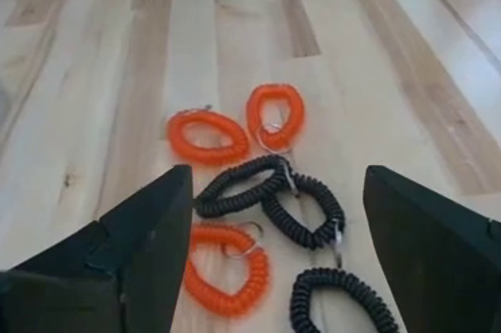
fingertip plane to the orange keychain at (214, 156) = 0.166 m
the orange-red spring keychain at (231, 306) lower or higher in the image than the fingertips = Lower
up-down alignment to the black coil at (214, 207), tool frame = Down 0.084 m
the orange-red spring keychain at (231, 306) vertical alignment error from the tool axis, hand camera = Down 0.109 m
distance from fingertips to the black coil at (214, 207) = 0.152 m
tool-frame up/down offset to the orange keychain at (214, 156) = Down 0.072 m
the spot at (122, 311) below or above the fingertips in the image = Below
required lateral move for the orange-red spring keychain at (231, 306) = Left
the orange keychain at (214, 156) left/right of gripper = Left
